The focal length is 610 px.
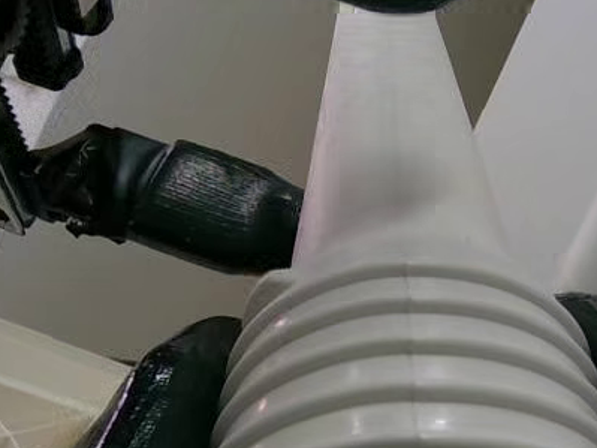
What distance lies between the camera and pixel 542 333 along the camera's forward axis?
6.3cm

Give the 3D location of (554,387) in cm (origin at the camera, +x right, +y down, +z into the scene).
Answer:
(2.6, 1.7, 5.8)

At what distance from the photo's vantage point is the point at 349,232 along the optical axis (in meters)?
0.083

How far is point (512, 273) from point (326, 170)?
0.140ft

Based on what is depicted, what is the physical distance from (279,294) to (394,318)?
1.8 cm

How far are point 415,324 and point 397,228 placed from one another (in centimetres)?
2.2

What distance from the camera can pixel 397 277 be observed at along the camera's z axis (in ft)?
0.218

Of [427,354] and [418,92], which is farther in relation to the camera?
[418,92]

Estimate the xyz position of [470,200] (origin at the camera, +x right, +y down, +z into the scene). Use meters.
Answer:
(0.025, -0.003, 0.088)

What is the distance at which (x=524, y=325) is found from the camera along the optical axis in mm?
62

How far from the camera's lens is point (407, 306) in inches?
2.44

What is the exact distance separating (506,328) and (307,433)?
0.024 meters

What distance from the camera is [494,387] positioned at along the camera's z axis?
0.054 metres

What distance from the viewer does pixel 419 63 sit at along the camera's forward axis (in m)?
0.127

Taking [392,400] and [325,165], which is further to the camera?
[325,165]

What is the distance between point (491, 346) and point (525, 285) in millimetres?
12

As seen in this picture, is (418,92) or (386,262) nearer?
(386,262)

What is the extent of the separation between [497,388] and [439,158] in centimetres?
5.0

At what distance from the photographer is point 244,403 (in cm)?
6.3

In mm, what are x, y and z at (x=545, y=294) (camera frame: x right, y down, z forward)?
(29, 8, 69)

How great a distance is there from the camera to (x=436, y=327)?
0.060 metres
